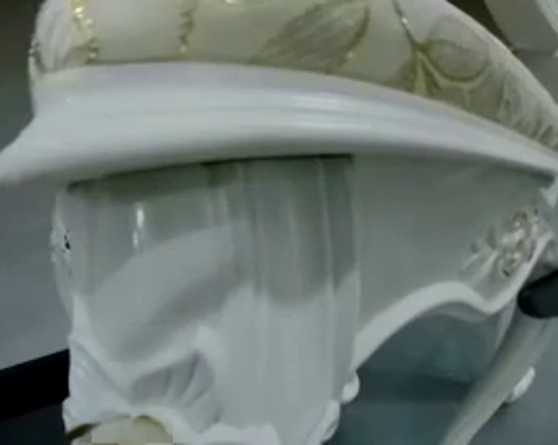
**Question:** Depth reading at pixel column 7, row 433 (inches)?
**Answer:** about 11 inches

**Question:** Let me know whether pixel column 11, row 271 is farther from the camera than 7 inches. Write 1 for yes and 0 for no.
**Answer:** 1

**Question:** What's the distance to pixel column 11, row 233 from the camera position (inches)?
**Answer:** about 14 inches

